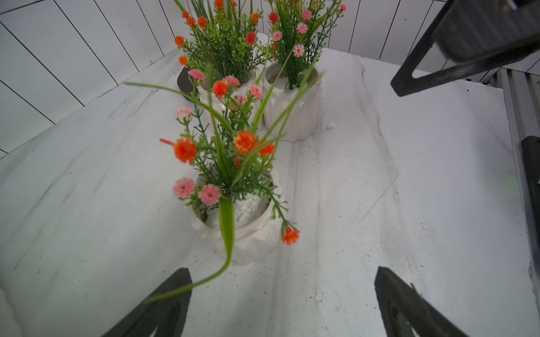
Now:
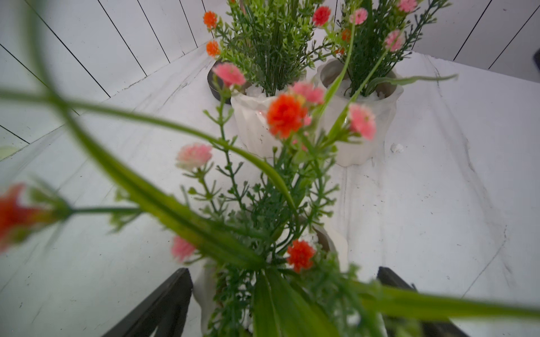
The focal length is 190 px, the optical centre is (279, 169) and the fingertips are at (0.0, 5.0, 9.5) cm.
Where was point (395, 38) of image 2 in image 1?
[298, 49]
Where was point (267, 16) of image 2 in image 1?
[219, 36]
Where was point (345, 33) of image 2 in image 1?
[273, 46]
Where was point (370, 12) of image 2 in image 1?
[283, 33]
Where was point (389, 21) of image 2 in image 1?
[297, 38]
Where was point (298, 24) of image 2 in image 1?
[239, 41]
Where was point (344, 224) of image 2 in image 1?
[292, 180]
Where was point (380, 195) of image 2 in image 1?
[318, 159]
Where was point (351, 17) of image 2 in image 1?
[272, 36]
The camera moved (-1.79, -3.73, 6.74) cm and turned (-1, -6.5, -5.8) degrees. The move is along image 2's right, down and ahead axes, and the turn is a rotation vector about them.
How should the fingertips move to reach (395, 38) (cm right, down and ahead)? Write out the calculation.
Same point in image 1: (298, 49)
Lens distortion: small
Without the rotation = (298, 49) rotated by (1, 6.5, 5.8) degrees = (333, 45)
Disparity in x = 333 - 395 = -62 px
Pixels from centre = 333 - 279 = 54 px
Depth = (focal length * move right - pixels from centre * move ahead) / disparity = (190 * (-1.79) - 54 * 6.74) / (-62) = (-340.1 - 363.96) / (-62) = -704.06 / (-62) = 11.4 cm
Right of the camera ~ 7.0 cm
Down from the camera ~ -7.4 cm
From the fingertips = (right, down, depth) - fingertips = (7.0, -7.4, 11.4) - (0.0, 5.0, 9.5) = (7.0, -12.4, 1.9) cm
If I closed now, would that point be between the fingertips? no
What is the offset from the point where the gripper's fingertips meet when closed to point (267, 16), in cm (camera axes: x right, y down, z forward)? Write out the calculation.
Same point in image 1: (219, 36)
Lens distortion: small, but non-square pixels can throw off triangulation
Depth by eye ~ 13.3 cm
Right of the camera ~ -0.9 cm
Down from the camera ~ -10.1 cm
From the fingertips = (right, down, depth) - fingertips = (-0.9, -10.1, 13.3) - (0.0, 5.0, 9.5) = (-0.9, -15.1, 3.8) cm
If I closed now, would that point be between the fingertips? no
